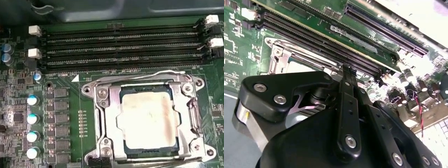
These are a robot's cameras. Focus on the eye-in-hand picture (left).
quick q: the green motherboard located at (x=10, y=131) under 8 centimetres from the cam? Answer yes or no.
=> No.
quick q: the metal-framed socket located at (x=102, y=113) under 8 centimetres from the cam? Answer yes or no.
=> No.
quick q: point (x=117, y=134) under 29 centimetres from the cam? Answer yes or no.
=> Yes.
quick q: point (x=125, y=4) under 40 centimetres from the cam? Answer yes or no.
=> Yes.
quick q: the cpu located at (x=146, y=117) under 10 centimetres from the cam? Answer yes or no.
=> No.
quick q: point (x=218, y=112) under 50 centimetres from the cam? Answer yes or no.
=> Yes.
